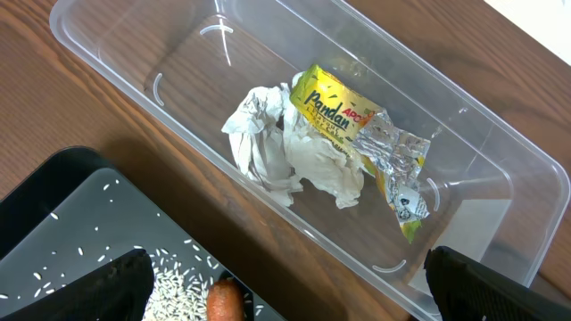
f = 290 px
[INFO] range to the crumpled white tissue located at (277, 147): 0.239 m
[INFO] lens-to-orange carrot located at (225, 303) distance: 0.210 m
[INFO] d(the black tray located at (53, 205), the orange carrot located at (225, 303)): 0.162 m
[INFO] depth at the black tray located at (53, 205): 0.233 m
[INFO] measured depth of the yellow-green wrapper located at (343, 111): 0.239 m
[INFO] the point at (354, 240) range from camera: 0.258 m
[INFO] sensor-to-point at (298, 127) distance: 0.230 m
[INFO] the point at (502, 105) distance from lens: 0.303 m
